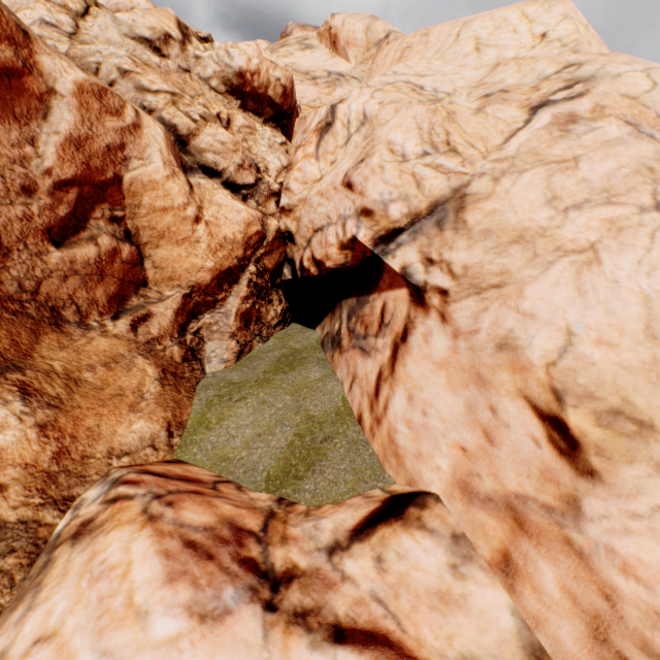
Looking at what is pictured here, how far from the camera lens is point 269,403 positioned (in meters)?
10.0

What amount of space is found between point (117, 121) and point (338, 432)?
8.99 metres

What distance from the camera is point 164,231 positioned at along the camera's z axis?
8789 millimetres

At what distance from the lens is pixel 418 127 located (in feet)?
29.5

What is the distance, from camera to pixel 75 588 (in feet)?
15.4

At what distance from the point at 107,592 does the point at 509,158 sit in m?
10.7

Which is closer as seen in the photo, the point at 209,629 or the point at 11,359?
the point at 209,629

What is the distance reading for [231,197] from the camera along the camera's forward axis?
9.95 meters

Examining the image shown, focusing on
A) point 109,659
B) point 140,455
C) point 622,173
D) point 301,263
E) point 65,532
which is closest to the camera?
point 109,659

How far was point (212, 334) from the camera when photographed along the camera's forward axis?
11.4m

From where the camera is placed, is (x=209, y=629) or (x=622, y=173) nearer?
(x=209, y=629)

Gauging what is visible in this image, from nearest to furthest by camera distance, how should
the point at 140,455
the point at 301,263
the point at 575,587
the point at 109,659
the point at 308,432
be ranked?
the point at 109,659 < the point at 575,587 < the point at 140,455 < the point at 308,432 < the point at 301,263

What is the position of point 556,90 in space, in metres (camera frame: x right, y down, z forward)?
(5.68, -6.02, 8.28)

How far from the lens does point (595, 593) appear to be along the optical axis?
4273 mm

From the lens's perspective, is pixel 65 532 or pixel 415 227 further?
pixel 415 227

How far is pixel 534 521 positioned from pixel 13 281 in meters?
9.98

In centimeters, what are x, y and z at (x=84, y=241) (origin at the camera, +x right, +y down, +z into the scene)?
(-553, -198, 741)

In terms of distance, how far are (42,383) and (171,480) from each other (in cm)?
308

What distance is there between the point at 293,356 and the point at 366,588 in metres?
8.20

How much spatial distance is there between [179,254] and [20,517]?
6.57 m

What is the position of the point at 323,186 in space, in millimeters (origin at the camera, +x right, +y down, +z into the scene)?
(-209, -4482, 10281)

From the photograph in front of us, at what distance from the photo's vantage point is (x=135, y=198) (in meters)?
8.02

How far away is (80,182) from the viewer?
22.8 ft
